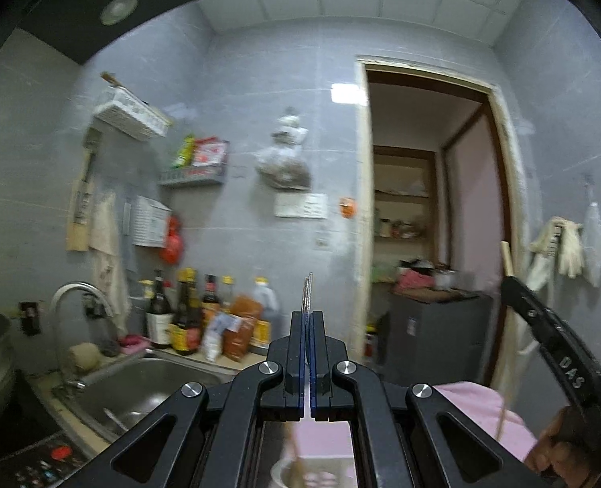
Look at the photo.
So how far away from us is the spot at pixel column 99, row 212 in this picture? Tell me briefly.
It's about 53.6 cm away.
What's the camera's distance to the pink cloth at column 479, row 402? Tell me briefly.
Maybe 35.5 cm.
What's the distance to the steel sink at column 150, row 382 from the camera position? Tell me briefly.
About 55.8 cm.
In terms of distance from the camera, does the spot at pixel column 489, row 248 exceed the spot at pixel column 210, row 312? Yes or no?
Yes
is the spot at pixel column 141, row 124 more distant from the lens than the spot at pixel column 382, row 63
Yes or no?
No
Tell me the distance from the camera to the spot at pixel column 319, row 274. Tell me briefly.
Estimated at 83.2 cm.
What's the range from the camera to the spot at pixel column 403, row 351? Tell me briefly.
126.3 cm, roughly.
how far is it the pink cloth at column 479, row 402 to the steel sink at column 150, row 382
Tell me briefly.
Roughly 89.0 cm in a straight line.
